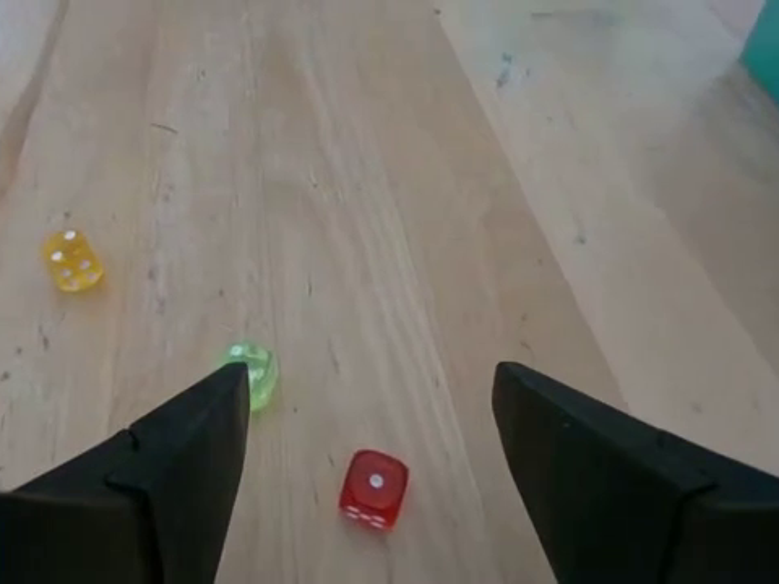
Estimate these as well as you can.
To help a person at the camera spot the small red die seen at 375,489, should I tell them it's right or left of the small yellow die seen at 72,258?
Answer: right
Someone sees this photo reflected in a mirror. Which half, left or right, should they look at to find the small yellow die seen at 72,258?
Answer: right
